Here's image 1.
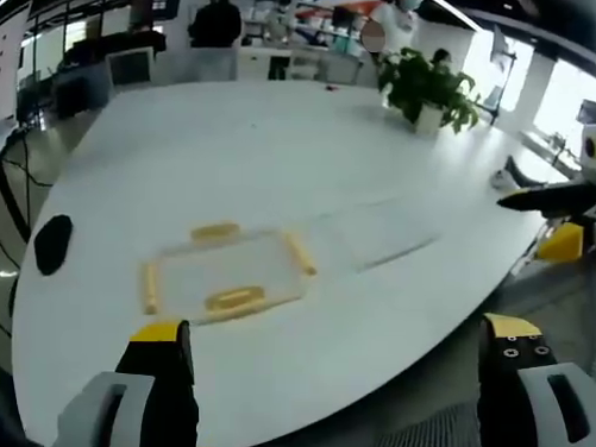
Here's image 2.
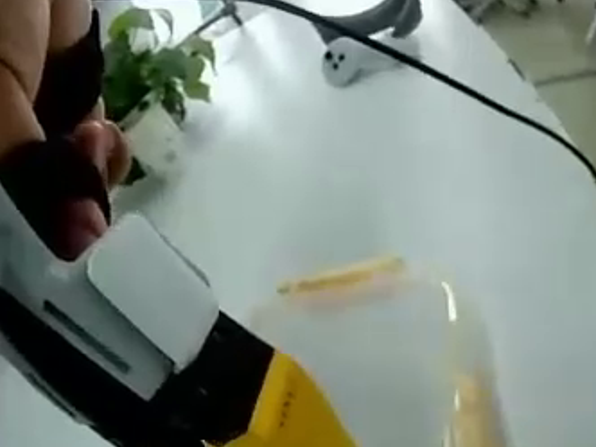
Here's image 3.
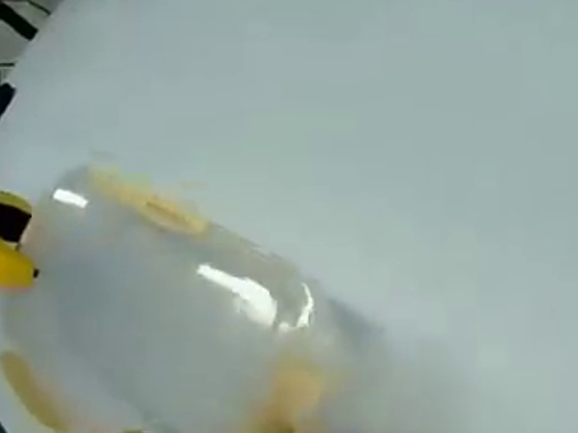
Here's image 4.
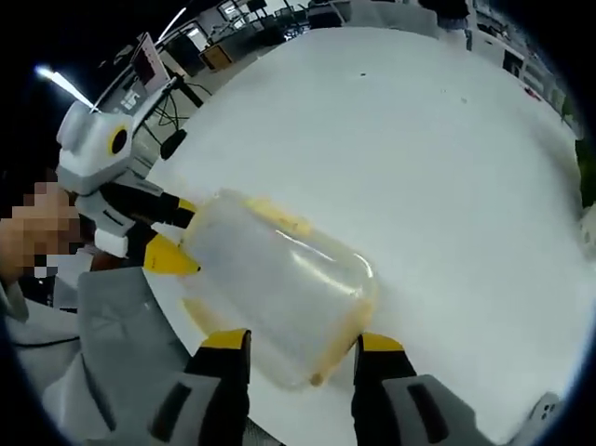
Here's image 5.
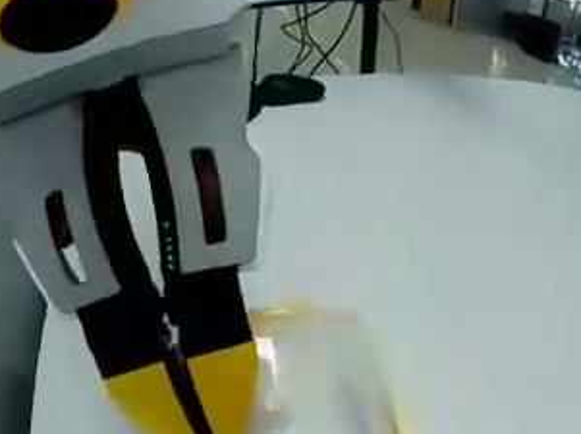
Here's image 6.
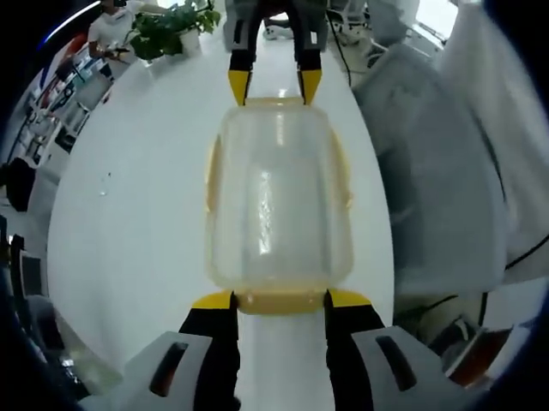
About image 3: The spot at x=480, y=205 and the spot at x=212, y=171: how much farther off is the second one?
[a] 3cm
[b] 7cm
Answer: [b]
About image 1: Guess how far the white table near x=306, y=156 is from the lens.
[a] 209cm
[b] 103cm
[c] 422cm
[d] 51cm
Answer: [d]
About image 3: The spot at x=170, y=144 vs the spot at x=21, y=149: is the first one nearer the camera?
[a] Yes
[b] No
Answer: [a]
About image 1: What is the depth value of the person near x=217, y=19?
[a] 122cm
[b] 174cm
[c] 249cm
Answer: [b]
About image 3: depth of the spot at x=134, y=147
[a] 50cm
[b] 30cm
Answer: [b]
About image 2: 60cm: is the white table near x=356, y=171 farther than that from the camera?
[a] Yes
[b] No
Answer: [b]
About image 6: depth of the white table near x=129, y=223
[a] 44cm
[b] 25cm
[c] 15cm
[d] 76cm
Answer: [b]
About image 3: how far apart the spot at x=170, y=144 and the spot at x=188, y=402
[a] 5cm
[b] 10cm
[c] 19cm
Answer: [c]
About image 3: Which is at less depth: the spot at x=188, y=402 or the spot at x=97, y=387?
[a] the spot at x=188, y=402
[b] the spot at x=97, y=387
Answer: [a]
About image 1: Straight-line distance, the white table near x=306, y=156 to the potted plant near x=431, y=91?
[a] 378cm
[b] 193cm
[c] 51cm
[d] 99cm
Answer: [c]
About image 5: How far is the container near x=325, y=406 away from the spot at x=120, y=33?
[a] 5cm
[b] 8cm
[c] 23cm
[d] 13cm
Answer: [c]
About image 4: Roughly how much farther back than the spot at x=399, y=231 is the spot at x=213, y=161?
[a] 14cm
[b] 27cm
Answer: [a]
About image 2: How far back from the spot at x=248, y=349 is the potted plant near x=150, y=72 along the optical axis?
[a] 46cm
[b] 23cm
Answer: [a]
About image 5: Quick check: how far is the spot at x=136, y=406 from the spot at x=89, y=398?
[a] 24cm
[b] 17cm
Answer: [b]
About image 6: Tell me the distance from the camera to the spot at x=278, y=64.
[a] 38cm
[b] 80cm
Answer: [a]
